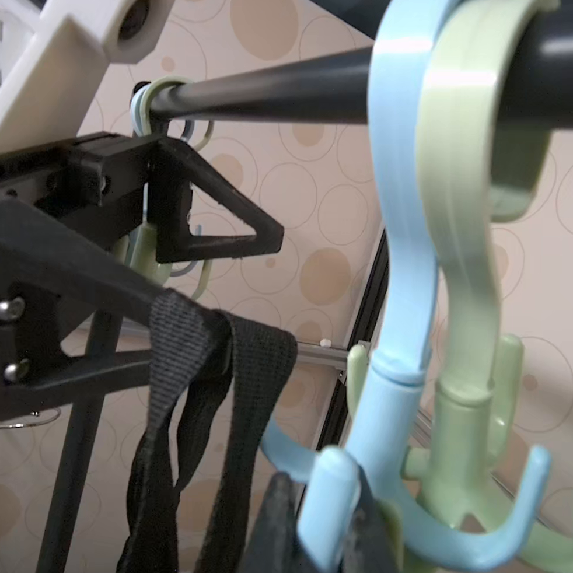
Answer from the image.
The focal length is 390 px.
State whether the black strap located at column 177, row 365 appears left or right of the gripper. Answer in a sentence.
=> To center on the black strap located at column 177, row 365, the arm must translate left.
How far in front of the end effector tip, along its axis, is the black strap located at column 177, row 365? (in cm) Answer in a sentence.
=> Only counting the approach direction, the black strap located at column 177, row 365 is forward of the fingertip plane by 2.9 cm.
